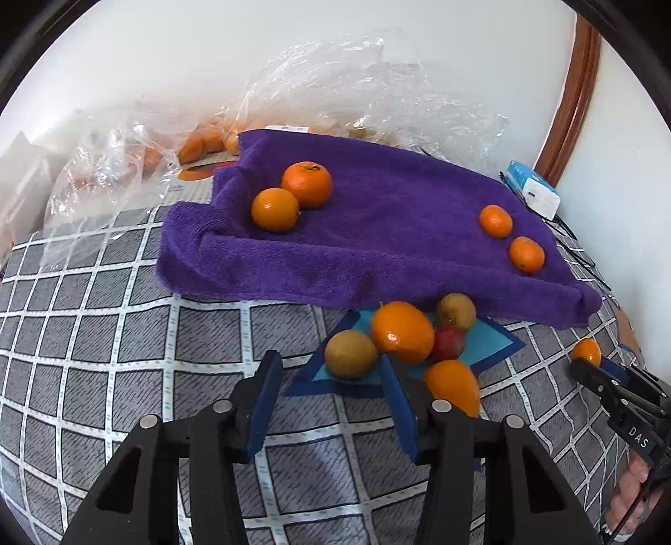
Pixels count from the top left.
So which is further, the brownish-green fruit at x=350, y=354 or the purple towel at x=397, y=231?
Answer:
The purple towel is farther.
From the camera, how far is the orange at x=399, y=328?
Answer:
5 in.
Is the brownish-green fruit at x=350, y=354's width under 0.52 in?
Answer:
No
